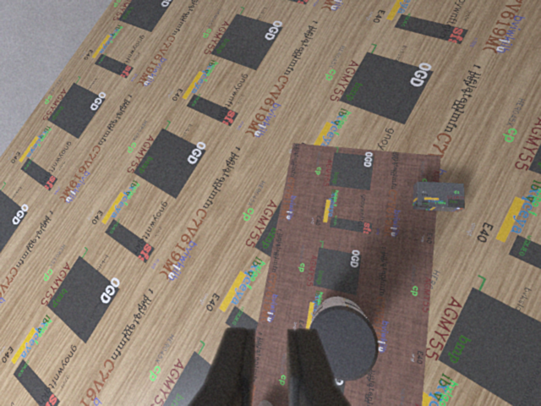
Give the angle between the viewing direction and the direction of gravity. ~19 deg
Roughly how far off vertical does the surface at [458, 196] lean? ~90 deg
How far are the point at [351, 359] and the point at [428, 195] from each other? ~24.6 cm
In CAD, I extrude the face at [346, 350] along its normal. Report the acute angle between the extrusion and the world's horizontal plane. ~90 deg
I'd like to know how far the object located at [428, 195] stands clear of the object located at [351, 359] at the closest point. ~16.5 cm
